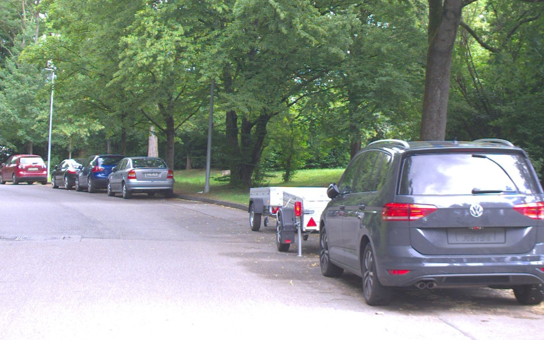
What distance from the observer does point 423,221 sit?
35.9ft

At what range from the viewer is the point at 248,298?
12079mm

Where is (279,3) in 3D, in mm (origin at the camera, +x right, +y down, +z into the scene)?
(231, -4830, 34435)

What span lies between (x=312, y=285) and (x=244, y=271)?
1.72 m

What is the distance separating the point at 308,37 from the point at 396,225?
2654 cm

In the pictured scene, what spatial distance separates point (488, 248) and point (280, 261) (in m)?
5.89

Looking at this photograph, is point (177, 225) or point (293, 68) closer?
point (177, 225)

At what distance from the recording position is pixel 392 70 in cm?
3575

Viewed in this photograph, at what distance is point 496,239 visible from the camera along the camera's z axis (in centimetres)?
1098

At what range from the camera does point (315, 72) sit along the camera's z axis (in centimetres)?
3915

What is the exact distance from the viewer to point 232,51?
1415 inches

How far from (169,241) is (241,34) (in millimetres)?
17093

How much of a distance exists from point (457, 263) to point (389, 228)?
75 cm

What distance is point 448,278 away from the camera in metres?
10.8

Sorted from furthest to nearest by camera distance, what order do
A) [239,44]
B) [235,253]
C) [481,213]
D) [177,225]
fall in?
[239,44]
[177,225]
[235,253]
[481,213]

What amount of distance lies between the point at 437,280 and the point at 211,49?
2641 cm

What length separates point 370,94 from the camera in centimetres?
3615

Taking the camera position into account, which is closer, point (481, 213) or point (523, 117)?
point (481, 213)

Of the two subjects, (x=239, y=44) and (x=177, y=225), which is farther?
(x=239, y=44)

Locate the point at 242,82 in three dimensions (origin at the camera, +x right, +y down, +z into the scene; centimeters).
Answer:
(-104, -302, 4098)

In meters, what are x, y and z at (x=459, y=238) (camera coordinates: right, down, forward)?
(1.67, 0.61, 10.55)

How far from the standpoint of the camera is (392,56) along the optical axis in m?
36.4

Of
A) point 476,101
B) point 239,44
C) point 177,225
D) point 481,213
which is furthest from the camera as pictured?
point 476,101
